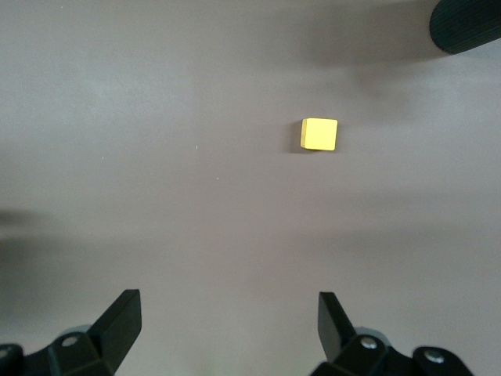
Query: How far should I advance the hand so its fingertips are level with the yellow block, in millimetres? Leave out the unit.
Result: 342
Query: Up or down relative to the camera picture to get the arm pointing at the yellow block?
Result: up
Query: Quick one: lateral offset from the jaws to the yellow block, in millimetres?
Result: right 119
